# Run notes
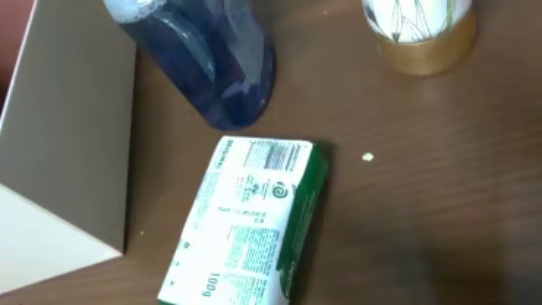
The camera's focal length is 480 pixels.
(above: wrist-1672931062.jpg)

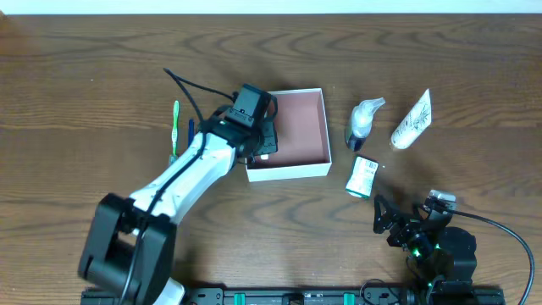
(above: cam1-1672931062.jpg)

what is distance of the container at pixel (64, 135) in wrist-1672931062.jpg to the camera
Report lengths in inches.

About 9.8 in.

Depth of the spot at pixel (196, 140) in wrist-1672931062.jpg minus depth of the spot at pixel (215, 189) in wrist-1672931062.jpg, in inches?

Roughly 2.7 in.

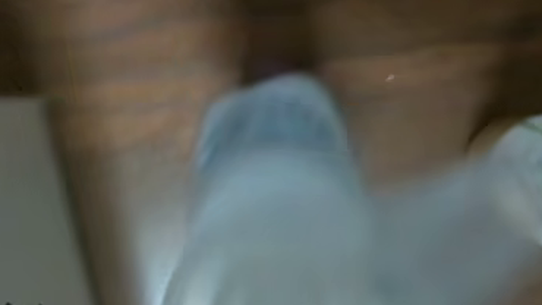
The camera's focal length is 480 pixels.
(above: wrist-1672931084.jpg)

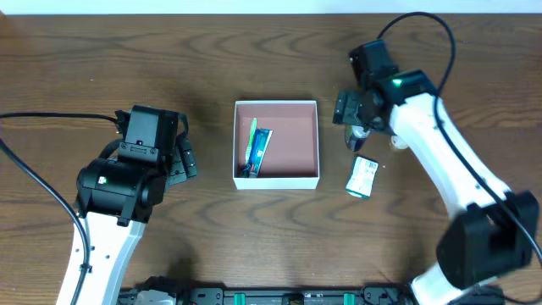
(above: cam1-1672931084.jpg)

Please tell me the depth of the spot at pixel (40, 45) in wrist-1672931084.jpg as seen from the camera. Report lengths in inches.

It's about 8.8 in away.

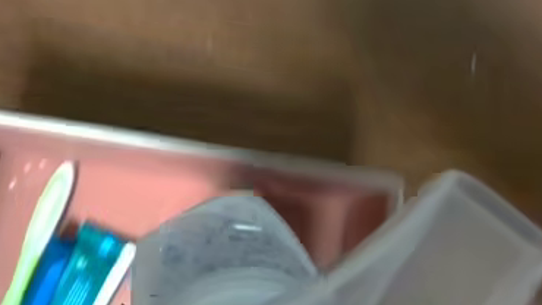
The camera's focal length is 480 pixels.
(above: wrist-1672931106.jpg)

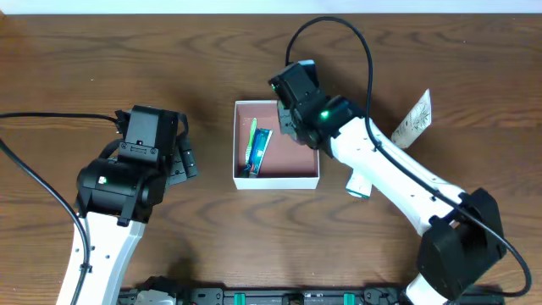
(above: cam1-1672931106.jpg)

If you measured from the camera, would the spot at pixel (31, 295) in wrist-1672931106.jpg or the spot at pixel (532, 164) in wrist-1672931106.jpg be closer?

The spot at pixel (31, 295) in wrist-1672931106.jpg is nearer the lens.

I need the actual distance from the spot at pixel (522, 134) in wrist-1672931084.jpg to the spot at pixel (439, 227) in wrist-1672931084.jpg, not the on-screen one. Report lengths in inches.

Roughly 2.6 in in a straight line.

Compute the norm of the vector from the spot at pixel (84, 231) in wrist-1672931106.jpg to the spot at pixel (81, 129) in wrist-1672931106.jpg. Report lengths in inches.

Roughly 3.6 in in a straight line.

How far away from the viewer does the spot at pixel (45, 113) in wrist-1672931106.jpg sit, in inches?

Approximately 10.1 in.

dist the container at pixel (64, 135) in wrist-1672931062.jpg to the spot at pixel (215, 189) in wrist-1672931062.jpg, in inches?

3.6 in

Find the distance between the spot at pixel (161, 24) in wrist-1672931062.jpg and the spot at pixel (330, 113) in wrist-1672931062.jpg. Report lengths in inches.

I'd say 3.9 in.

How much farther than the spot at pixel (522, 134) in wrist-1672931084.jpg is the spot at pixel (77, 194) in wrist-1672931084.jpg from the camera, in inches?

Estimated 1.9 in.

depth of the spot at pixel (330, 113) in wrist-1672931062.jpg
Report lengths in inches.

I'd estimate 10.2 in.

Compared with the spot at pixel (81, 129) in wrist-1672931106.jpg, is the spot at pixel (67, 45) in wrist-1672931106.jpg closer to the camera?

No.

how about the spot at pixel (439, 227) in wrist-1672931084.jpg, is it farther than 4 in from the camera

Yes.

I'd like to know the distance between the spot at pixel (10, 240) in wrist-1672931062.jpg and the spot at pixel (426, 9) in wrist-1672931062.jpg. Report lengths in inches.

The distance is about 9.0 in.

